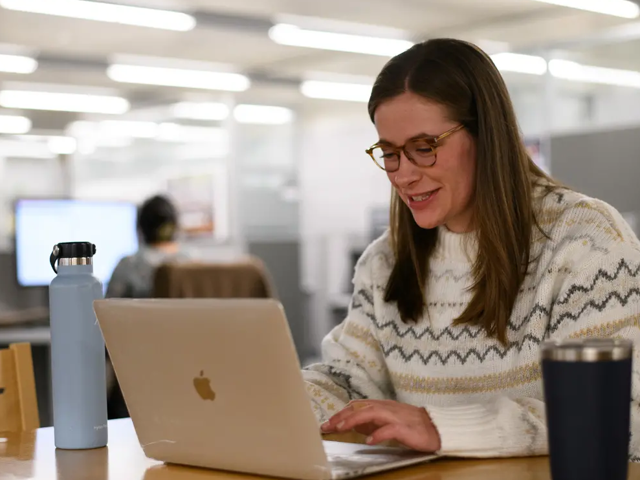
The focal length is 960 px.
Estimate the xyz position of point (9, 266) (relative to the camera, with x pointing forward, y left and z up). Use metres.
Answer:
(4.04, 1.32, -0.11)

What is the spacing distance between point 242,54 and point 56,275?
9175 millimetres

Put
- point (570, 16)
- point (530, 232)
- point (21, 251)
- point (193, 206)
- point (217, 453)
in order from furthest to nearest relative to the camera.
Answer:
1. point (193, 206)
2. point (570, 16)
3. point (21, 251)
4. point (530, 232)
5. point (217, 453)

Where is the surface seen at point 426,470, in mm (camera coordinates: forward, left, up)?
(890, -98, -213)

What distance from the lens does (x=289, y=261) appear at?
578cm

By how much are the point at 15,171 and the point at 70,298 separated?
1366 cm

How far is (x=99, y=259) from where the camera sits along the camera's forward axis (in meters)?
3.76

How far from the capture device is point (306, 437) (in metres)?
0.83

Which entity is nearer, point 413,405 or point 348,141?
point 413,405

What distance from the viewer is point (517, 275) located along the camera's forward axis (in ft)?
4.08

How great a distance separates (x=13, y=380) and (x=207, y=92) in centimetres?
1050

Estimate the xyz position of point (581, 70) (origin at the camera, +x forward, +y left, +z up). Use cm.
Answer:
(1026, -276, 179)

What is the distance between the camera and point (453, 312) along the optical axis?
51.7 inches

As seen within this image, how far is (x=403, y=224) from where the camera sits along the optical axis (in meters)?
1.42

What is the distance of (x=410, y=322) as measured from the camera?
53.1 inches

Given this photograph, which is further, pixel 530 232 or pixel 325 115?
pixel 325 115

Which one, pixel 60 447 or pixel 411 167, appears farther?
pixel 411 167

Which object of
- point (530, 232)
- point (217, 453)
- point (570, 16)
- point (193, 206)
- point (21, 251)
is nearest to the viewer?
point (217, 453)

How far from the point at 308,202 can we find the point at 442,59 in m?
12.1

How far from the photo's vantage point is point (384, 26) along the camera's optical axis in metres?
8.98

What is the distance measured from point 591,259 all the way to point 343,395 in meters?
0.36

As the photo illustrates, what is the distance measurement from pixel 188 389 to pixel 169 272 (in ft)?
6.67

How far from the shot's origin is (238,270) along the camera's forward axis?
3.07 metres
